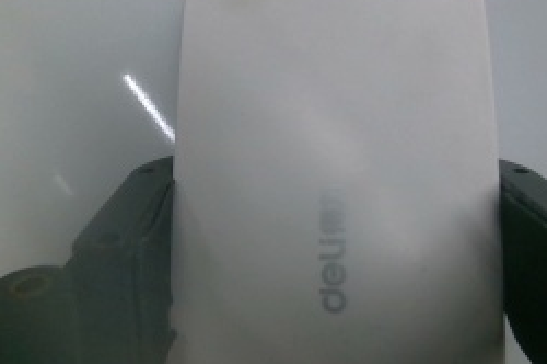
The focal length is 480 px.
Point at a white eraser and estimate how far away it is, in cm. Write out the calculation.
Location: (338, 279)
Edges: (176, 177), (497, 177)
Span in pixels = 497 - 176 = 321 px
True span ≈ 5.9 cm
Distance = focal length · true span / span in pixels = 480 · 5.9 / 321 = 8.8 cm
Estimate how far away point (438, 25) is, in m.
0.091
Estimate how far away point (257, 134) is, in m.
0.087
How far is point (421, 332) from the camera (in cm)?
8.2
